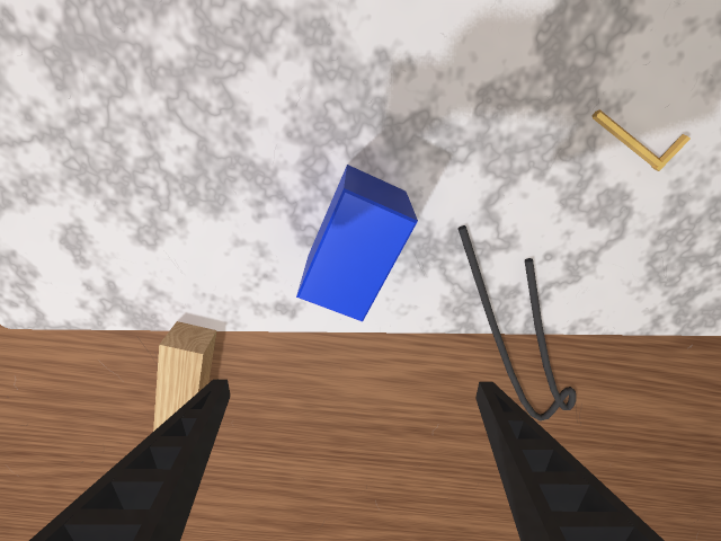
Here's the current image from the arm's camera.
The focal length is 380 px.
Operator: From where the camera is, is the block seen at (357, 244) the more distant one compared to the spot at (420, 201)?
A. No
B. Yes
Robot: A.
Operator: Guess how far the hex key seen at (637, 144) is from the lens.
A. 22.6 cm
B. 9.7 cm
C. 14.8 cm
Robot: A.
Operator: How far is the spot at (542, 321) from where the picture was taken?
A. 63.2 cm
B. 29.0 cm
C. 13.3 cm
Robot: B.
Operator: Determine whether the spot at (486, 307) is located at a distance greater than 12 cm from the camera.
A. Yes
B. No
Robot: A.
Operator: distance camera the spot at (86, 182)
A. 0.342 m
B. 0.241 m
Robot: B.
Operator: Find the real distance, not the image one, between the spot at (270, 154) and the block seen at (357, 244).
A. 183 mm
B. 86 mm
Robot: B.
